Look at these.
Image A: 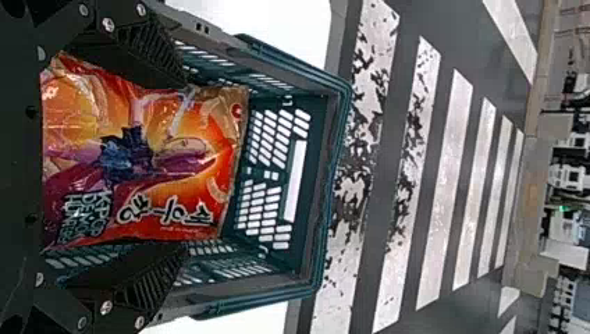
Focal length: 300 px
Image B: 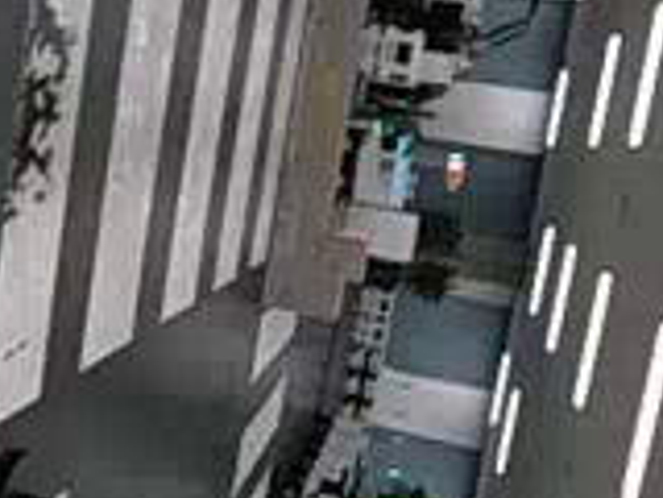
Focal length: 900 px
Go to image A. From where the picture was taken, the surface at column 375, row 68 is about 188 cm away.
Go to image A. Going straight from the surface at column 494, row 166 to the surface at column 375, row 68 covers 310 cm.
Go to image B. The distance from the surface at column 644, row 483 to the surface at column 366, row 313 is 882 cm.
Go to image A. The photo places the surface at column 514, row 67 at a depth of 412 cm.
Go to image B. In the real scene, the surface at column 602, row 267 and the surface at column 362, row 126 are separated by 258 cm, point to point.
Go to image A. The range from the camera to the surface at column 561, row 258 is 791 cm.
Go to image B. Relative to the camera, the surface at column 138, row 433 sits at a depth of 408 cm.
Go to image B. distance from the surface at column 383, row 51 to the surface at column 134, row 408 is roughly 588 cm
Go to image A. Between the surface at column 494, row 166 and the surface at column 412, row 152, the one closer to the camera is the surface at column 412, row 152.
